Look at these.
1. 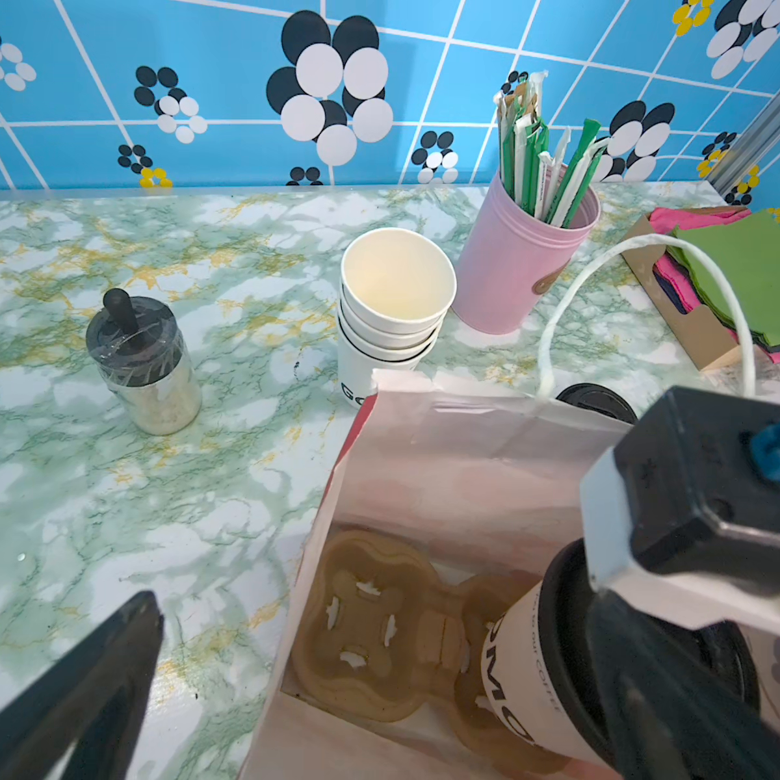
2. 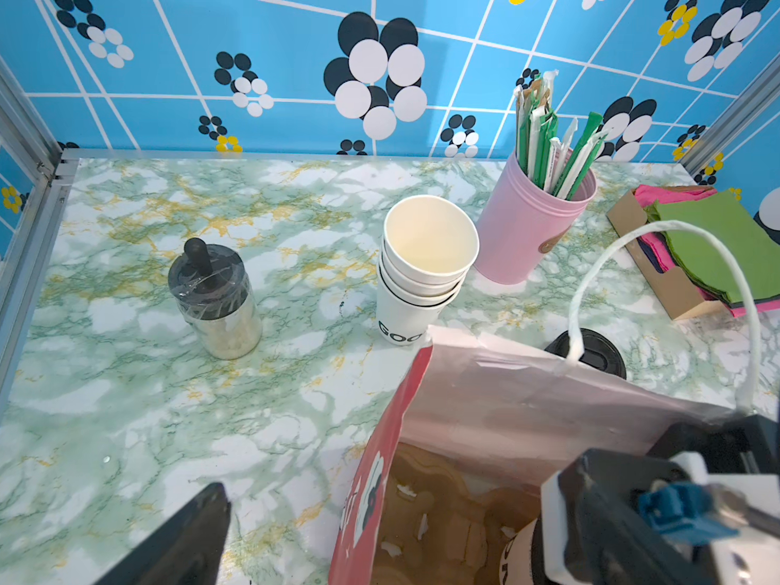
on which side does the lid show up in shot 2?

left

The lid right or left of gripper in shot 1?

left

